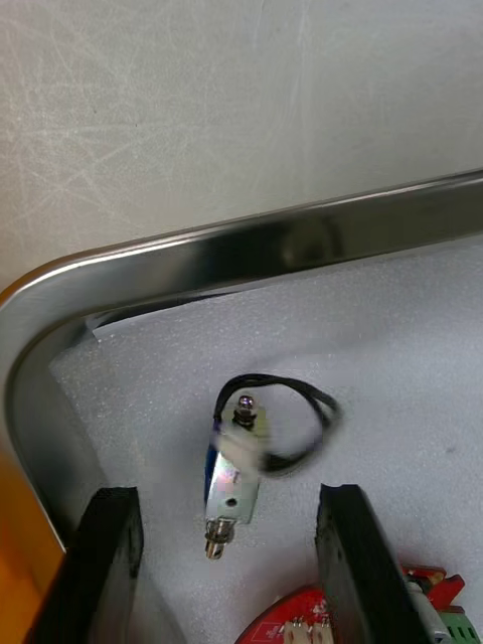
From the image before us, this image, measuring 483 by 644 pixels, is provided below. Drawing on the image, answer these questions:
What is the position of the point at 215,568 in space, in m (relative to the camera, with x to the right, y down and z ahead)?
(-0.006, 0.088, 0.135)

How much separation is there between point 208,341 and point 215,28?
75mm

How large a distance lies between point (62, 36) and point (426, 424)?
5.56 inches

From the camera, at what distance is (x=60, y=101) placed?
0.091 metres

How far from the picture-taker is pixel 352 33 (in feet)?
0.292

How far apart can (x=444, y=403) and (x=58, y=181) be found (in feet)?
0.409

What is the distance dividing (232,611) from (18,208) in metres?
0.151

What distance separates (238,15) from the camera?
0.285 feet

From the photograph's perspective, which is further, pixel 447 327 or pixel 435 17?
pixel 447 327

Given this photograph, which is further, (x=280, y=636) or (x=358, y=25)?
(x=280, y=636)

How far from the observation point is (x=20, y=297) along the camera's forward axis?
3.00 inches

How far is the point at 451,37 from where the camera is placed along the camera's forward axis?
9.0 cm

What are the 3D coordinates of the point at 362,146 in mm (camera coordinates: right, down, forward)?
(32, -41, 97)

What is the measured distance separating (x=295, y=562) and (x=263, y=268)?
115 millimetres

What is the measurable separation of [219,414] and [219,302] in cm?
3.2

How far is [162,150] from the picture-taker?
95 mm

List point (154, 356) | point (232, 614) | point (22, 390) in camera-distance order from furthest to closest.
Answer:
point (232, 614) > point (154, 356) > point (22, 390)

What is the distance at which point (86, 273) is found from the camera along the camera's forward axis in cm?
7.5

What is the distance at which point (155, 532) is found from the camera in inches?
5.04

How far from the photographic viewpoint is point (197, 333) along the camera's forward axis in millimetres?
108

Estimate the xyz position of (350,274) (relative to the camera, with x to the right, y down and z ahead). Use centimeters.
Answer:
(3.2, -1.0, 10.5)

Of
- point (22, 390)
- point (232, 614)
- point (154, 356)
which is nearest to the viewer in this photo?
point (22, 390)

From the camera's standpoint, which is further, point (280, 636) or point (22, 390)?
point (280, 636)
